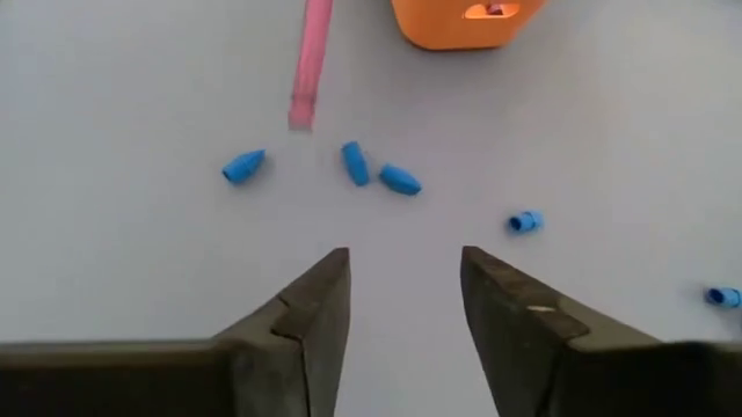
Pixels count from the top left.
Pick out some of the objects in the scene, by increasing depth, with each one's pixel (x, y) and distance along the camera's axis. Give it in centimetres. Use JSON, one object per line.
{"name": "small blue plastic piece", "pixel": [242, 167], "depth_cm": 20.2}
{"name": "small blue plastic piece", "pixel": [356, 166], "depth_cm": 21.4}
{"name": "small blue plastic piece", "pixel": [400, 181], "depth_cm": 21.4}
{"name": "small blue plastic piece", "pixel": [524, 221], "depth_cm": 21.6}
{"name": "orange plastic container", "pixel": [429, 24], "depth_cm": 23.3}

